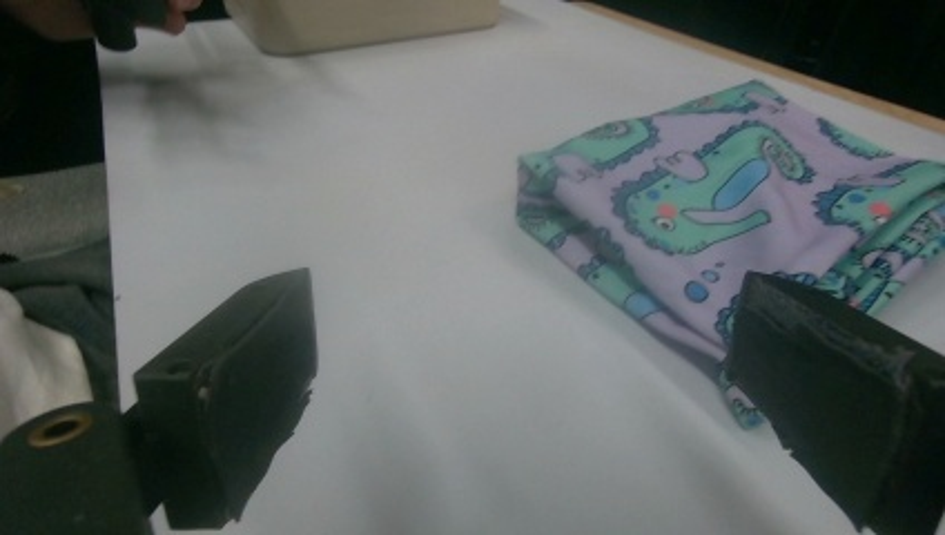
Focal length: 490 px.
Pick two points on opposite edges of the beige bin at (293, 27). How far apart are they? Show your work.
Actual size: about 22.8 cm
Edge pixels: (241, 27), (482, 27)
Size in the image = 482 - 241 = 241 px
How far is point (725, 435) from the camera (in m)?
0.157
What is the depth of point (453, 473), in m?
0.146
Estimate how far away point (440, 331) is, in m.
0.189
